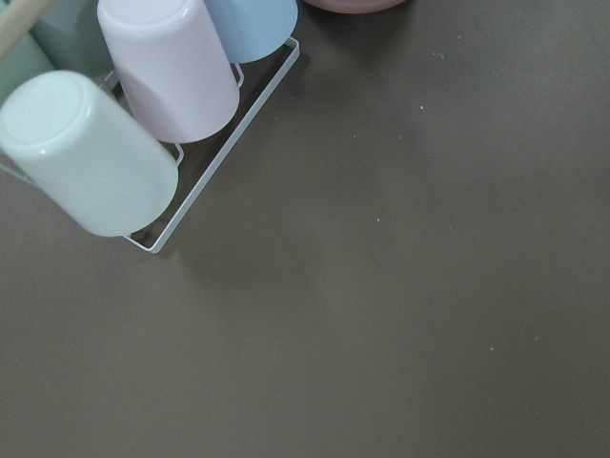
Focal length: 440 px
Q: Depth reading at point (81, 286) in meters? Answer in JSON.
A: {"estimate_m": 0.365}
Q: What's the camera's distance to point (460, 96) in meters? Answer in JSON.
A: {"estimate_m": 0.390}
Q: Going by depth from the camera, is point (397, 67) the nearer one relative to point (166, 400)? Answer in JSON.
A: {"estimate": false}
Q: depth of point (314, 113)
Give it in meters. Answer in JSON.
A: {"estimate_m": 0.392}
